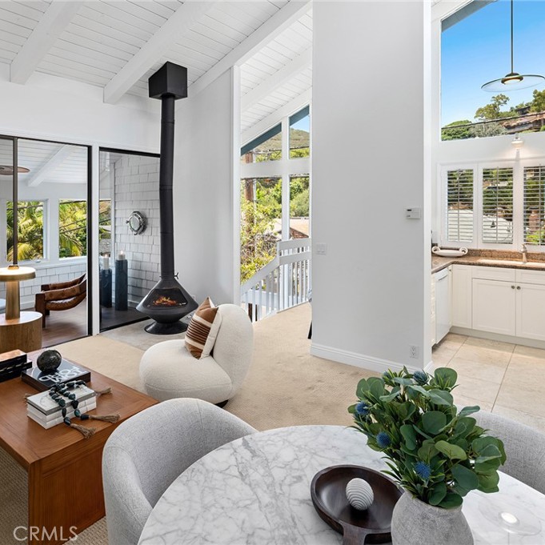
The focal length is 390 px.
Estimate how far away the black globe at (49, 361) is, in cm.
260.0
